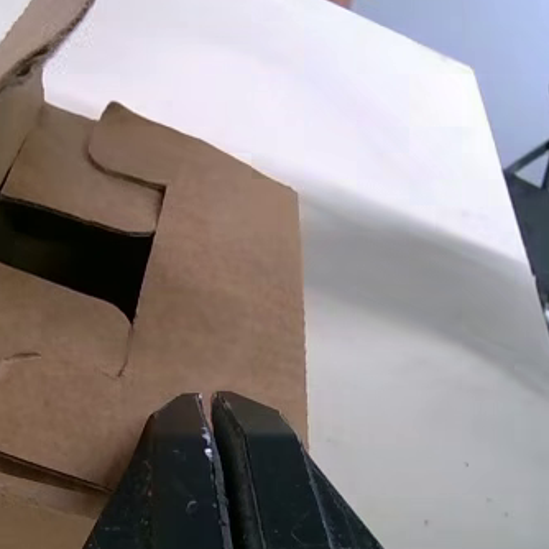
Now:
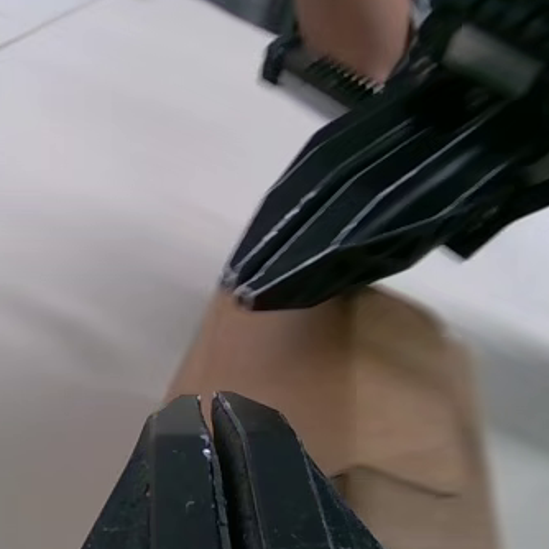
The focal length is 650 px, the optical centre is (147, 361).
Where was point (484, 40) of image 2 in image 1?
out of view
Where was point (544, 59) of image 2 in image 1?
out of view
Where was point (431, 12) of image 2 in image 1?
out of view
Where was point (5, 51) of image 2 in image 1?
out of view
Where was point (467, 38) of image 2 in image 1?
out of view
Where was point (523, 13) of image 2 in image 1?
out of view
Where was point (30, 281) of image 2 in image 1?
out of view
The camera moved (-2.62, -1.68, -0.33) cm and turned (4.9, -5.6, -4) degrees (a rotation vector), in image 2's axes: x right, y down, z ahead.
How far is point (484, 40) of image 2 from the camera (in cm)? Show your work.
Match in image 1: out of view, so can't triangulate
Depth by eye ≈ 12.3 cm
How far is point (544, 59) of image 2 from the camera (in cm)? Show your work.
Match in image 1: out of view, so can't triangulate
Depth by eye ≈ 11.9 cm
